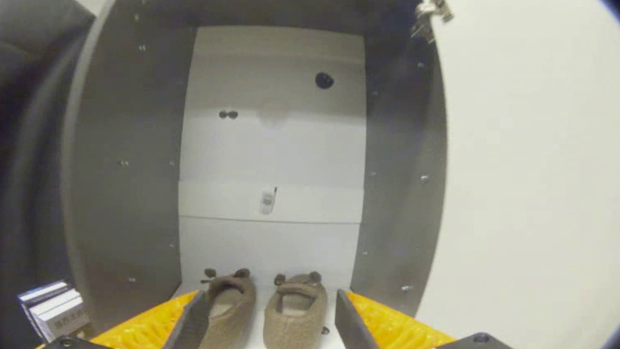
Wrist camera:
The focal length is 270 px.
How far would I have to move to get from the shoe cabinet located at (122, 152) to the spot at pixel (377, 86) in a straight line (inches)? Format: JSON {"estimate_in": 17.1}
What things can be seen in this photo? Brown slippers, a grey-sided cabinet, orange gripper fingers, stacked boxes or books
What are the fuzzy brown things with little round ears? They are a pair of slippers.
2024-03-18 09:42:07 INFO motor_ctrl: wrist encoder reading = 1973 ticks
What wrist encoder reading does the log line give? The log line gives a wrist encoder reading of 1973 ticks.
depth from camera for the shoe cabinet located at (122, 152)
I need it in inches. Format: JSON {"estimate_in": 10.4}
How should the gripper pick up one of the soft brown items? Pinch it gently by its edge
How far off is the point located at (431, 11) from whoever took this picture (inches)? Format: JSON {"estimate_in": 10.5}
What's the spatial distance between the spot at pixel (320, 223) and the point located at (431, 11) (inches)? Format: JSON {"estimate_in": 17.8}
